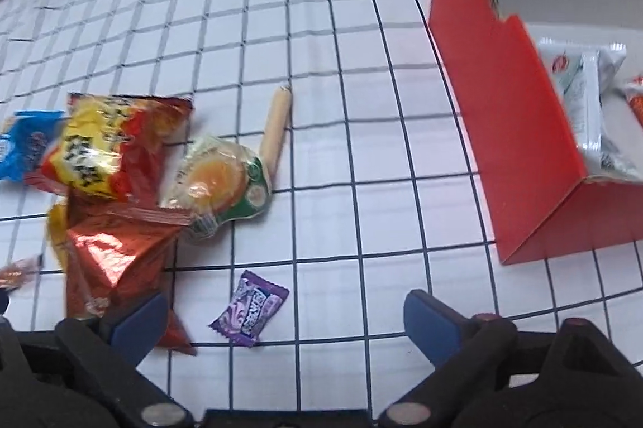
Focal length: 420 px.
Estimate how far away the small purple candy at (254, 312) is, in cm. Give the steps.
Actual span ≈ 2.3 cm
Opposite edges: (232, 298), (267, 320)
Apparent span = √((267 - 232)² + (320 - 298)²) = 41 px
Depth = focal length × actual span / apparent span = 420 × 2.3 / 41 = 23.6 cm
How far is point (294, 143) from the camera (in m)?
0.275
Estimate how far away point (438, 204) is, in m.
0.240
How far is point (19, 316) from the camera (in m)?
0.251
